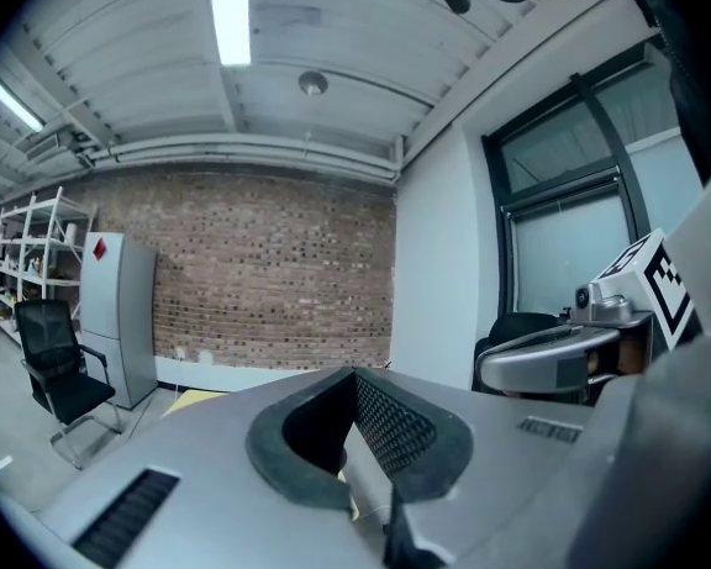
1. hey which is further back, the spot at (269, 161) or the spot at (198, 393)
The spot at (269, 161).
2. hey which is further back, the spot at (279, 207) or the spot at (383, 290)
The spot at (383, 290).
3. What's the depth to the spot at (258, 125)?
1.48 meters.
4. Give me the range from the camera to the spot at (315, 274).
1.91 meters.
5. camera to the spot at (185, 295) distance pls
1.48 meters.
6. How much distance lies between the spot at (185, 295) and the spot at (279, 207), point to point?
1.32 meters.
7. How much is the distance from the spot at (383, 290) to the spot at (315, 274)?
0.80 meters.
